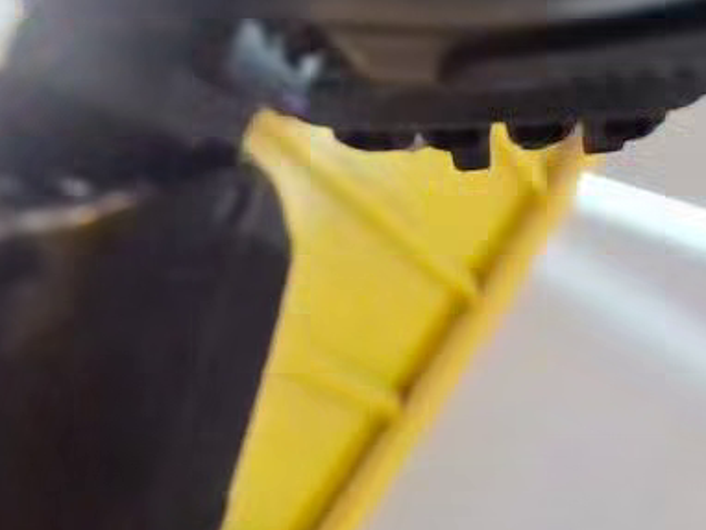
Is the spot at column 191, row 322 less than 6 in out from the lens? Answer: yes
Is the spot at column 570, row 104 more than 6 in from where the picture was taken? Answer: no
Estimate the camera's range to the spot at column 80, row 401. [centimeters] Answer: about 7.0 cm
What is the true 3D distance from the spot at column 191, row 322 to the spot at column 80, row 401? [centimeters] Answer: about 1.4 cm
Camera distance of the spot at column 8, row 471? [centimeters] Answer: about 6.8 cm
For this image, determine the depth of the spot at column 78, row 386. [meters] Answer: about 0.070 m
